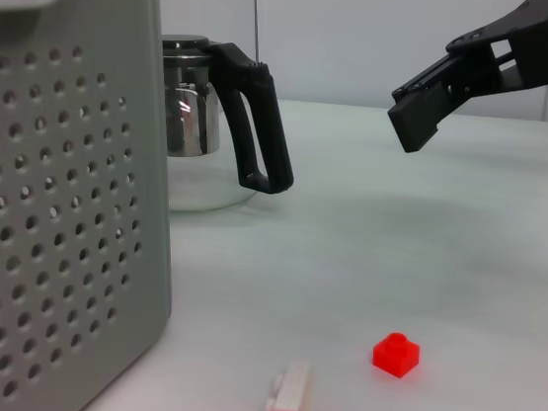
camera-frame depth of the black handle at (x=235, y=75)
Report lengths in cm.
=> 40.8 cm.
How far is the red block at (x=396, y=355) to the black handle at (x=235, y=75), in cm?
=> 22.5 cm.
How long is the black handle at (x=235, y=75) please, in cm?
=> 10.8 cm.
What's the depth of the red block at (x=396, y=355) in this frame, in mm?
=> 271 mm.
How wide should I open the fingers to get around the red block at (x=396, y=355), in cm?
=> 1.8 cm.
